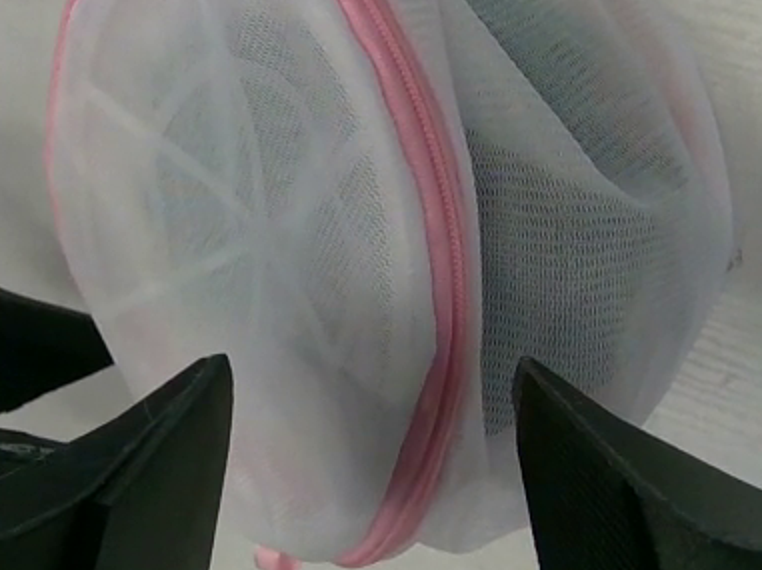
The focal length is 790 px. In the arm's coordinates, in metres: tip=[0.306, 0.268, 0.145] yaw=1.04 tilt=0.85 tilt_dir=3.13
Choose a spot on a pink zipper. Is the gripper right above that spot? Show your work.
Pink zipper: at (443, 245)
Where the gripper would land: (370, 349)
Offset right in the image ~ 0.017 m
Offset up in the image ~ 0.022 m
Image right, in the arm's axes = (cos(yaw), sin(yaw)) = (cos(1.04), sin(1.04)) = (0.506, 0.862)
Image up, in the arm's axes = (-sin(yaw), cos(yaw)) = (-0.862, 0.506)
Move = offset right * image right + offset up * image up = 0.017 * (0.506, 0.862) + 0.022 * (-0.862, 0.506) = (-0.010, 0.026) m
New position = tip + move = (0.306, 0.268) + (-0.010, 0.026) = (0.296, 0.294) m
Distance to move = sqrt((-0.010)**2 + 0.026**2) = 0.028 m
Lined up (within 0.02 m)? 0.028 >= 0.02, so no
